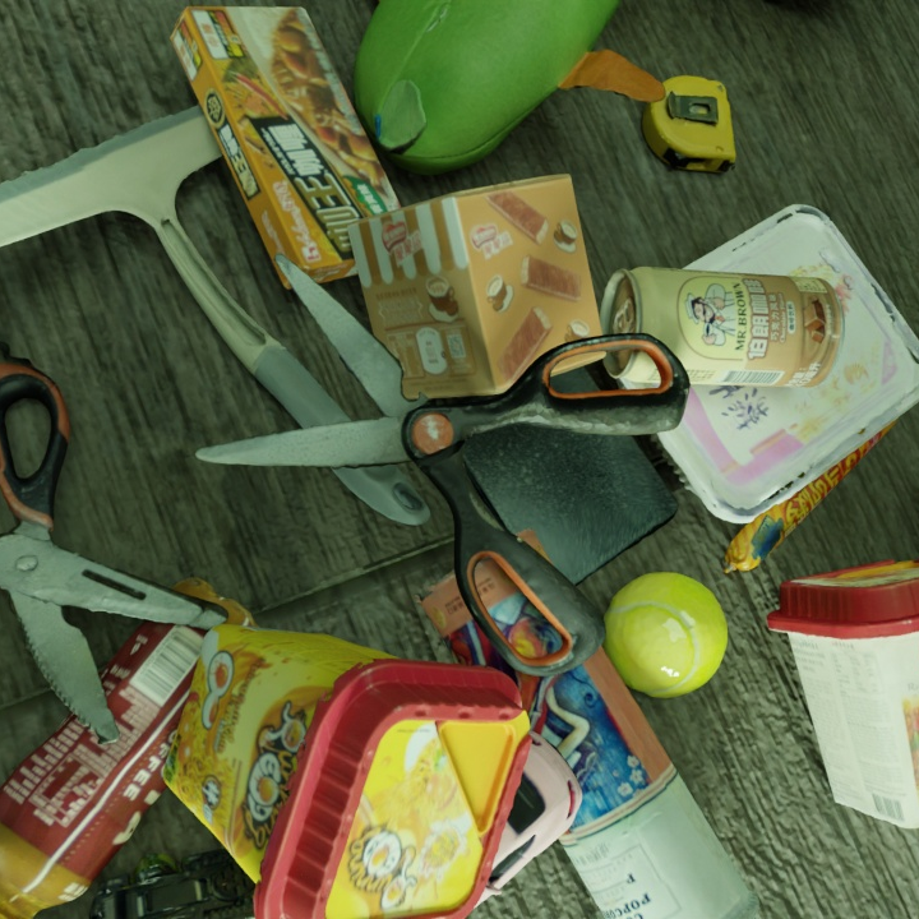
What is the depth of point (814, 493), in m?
0.68
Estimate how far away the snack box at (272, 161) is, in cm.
62.1
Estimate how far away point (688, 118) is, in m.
0.71
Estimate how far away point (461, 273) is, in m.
0.55
